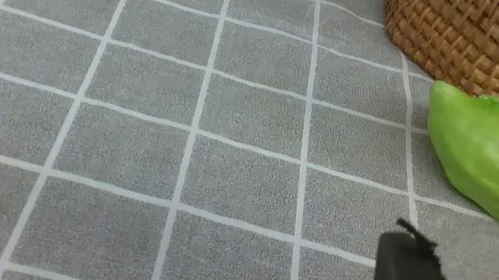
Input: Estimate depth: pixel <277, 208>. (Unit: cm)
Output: ~25.2 centimetres.
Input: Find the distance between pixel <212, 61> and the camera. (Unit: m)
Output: ~0.296 metres.
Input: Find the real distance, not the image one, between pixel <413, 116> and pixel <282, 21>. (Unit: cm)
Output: ~8.0 centimetres.
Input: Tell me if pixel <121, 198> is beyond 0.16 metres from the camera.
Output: Yes.
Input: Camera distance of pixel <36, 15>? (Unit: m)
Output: ~0.281 metres.
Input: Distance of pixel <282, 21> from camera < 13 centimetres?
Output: No.
